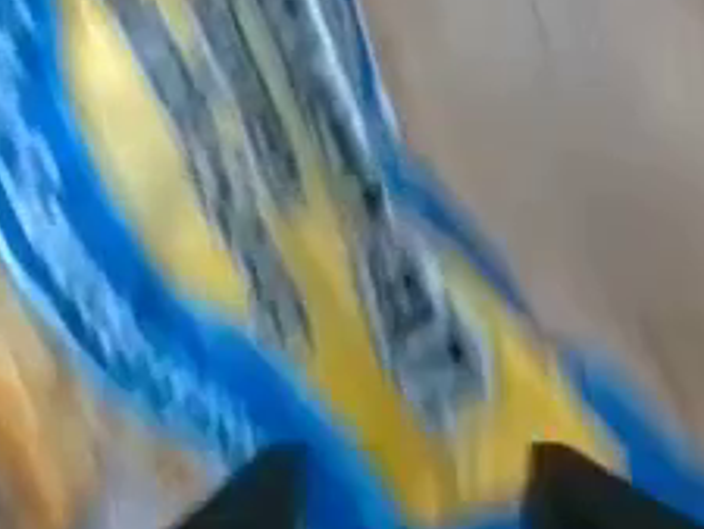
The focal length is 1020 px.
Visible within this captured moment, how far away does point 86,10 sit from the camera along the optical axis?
136 millimetres

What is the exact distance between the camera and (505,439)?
0.136m

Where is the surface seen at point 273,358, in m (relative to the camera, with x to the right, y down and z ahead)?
(-0.011, 0.013, 0.135)

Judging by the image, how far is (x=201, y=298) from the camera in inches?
5.34

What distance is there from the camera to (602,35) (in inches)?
6.01

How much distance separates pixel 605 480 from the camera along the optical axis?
9.4 cm

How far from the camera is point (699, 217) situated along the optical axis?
5.92 inches

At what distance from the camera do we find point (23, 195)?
13.9 cm

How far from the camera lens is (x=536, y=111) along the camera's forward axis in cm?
15.7

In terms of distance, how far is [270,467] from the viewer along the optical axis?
9.5 centimetres
